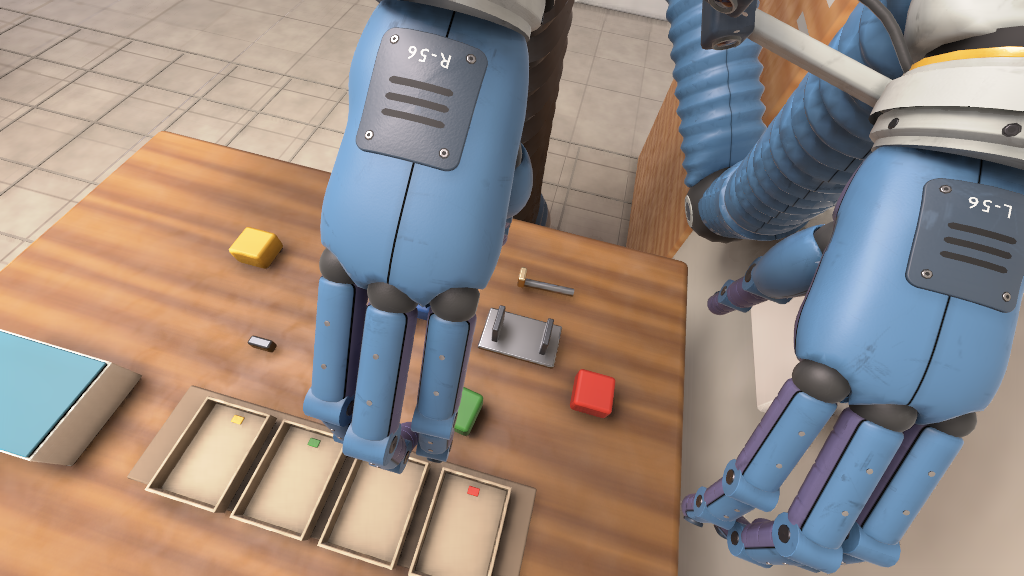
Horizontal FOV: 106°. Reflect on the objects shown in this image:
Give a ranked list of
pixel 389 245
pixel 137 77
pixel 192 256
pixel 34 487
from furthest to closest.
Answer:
pixel 137 77, pixel 192 256, pixel 34 487, pixel 389 245

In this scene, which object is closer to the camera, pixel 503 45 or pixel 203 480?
pixel 503 45

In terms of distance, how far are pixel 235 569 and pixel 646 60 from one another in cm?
273.8

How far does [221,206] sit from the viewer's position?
1.910 ft

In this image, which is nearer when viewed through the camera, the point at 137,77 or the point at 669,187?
the point at 669,187

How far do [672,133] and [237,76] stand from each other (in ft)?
6.89

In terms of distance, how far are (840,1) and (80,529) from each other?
3.511 feet

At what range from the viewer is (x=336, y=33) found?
221.6 cm

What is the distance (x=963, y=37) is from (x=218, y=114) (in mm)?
2374

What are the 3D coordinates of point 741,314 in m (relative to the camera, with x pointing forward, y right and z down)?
(0.585, 0.345, 0.040)

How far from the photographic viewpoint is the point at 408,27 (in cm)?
12.1

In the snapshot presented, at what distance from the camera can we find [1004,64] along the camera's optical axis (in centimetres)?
12.0

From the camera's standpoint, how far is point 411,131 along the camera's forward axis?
119mm

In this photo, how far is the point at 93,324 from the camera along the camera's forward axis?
47.8 centimetres

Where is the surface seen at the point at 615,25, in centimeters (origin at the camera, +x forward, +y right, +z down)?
(249.1, 66.2, -167.8)

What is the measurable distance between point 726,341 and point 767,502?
50.6cm

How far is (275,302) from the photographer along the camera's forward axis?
510mm

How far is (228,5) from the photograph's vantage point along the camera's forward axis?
2281 millimetres

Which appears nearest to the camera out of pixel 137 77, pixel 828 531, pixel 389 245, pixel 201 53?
pixel 389 245

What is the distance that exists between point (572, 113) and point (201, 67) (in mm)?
1898

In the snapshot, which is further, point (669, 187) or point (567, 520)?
point (669, 187)

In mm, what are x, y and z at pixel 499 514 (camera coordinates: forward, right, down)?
(402, -13, 234)

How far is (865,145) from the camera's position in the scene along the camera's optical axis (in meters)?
0.23
